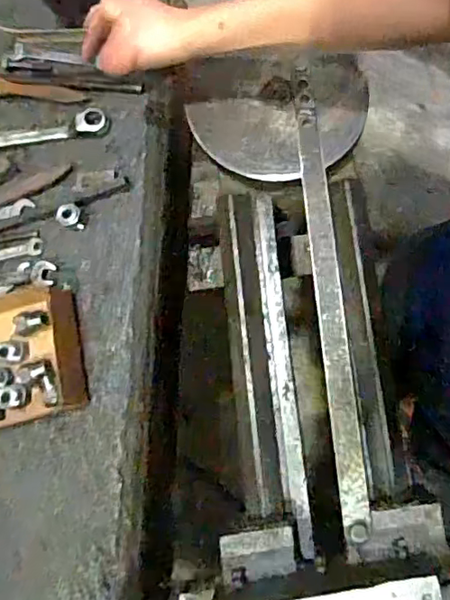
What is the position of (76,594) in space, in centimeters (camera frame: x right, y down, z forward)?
(-12.6, 25.8, 57.9)

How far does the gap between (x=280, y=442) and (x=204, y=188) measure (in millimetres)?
341

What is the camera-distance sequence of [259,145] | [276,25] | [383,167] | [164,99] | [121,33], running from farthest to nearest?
[383,167]
[164,99]
[259,145]
[121,33]
[276,25]

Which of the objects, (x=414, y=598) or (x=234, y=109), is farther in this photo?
(x=234, y=109)

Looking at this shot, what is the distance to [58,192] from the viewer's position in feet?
2.01

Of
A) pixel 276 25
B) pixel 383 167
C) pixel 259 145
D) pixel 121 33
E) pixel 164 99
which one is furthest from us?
pixel 383 167

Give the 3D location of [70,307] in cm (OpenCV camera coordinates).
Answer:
(-14.8, 0.1, 59.8)

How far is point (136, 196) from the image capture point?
619 millimetres

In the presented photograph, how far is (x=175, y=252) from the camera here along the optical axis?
2.058 feet

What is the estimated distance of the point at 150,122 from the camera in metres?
0.61

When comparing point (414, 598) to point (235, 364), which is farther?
point (235, 364)

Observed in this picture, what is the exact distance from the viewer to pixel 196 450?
55.8 centimetres

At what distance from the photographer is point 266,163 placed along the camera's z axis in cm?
54.5

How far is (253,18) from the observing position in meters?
0.44

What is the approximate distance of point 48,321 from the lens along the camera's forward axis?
592 millimetres

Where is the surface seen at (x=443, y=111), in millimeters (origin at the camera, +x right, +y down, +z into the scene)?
(599, -521, 1400)

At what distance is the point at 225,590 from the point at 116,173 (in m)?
0.40

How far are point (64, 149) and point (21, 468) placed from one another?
324 mm

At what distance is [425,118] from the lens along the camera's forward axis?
55.09 inches

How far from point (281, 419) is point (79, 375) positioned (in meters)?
0.20

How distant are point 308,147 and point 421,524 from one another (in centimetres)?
35.9

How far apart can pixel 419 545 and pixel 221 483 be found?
0.18 meters

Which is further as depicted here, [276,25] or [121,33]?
[121,33]
